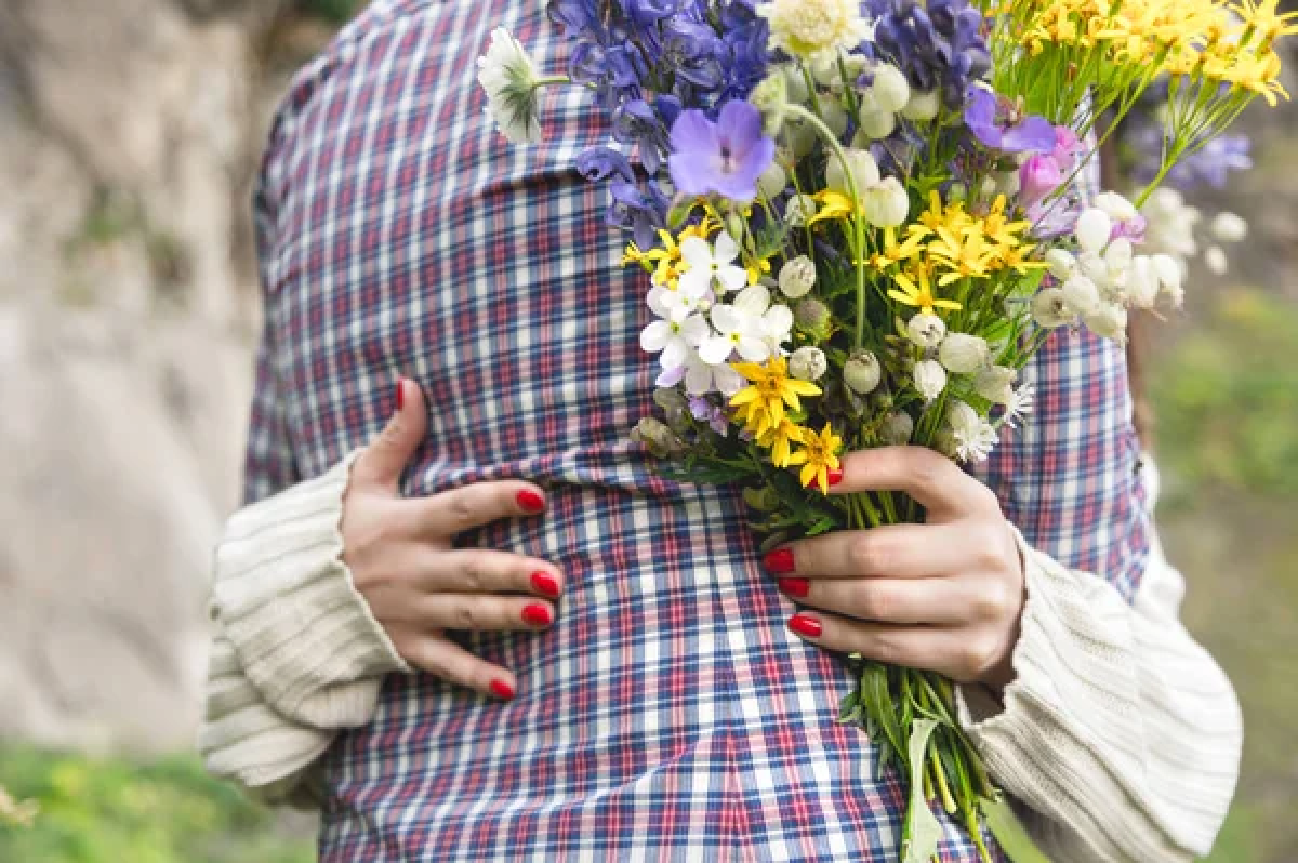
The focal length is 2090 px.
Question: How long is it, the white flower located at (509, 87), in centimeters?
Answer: approximately 5.8 centimeters

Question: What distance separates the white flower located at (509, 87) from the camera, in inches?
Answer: approximately 41.2 inches

